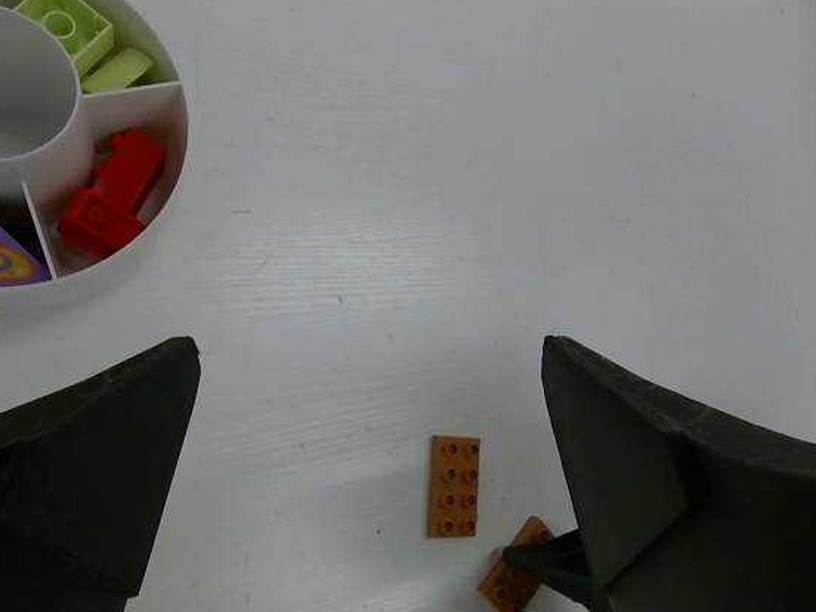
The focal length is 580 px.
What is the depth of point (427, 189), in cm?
41.1
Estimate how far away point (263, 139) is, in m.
0.37
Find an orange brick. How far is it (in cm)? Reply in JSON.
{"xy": [454, 454], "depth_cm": 37.8}
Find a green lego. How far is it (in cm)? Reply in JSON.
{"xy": [86, 34], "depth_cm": 26.3}
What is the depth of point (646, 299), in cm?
47.9
